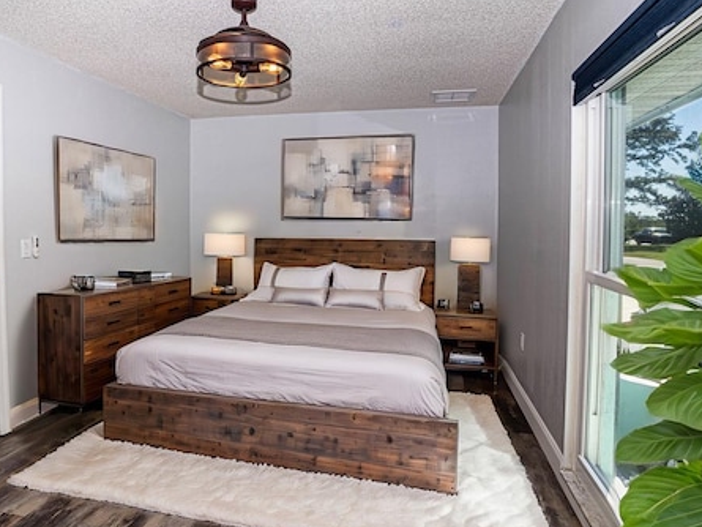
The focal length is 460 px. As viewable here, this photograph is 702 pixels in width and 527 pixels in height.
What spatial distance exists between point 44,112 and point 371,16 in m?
2.39

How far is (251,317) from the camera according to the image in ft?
10.9

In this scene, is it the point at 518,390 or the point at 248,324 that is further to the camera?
the point at 518,390

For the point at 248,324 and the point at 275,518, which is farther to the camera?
the point at 248,324

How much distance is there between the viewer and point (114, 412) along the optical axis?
2660mm

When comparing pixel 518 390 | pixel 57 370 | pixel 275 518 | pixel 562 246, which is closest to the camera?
pixel 275 518

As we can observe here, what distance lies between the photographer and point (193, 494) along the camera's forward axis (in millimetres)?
2210

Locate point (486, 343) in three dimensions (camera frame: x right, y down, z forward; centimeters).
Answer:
(123, 72, 437)

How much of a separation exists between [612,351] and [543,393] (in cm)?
84

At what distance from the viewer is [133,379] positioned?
267cm

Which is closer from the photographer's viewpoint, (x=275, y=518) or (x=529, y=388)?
(x=275, y=518)

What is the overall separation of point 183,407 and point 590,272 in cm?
226

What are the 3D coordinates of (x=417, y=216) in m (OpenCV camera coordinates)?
(0.65, -0.48, 4.70)

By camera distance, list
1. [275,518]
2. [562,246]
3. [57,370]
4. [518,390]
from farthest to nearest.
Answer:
1. [518,390]
2. [57,370]
3. [562,246]
4. [275,518]

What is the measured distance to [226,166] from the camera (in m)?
5.00

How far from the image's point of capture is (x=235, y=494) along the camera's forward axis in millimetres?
2228

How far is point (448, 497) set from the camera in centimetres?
230

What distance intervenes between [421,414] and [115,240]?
299cm

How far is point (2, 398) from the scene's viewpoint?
2.80 m

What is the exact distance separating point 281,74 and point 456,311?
2.75 metres

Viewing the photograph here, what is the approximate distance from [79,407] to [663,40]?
12.4ft

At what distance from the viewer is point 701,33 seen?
5.08 ft

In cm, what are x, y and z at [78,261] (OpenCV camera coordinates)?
(-217, -2, 345)
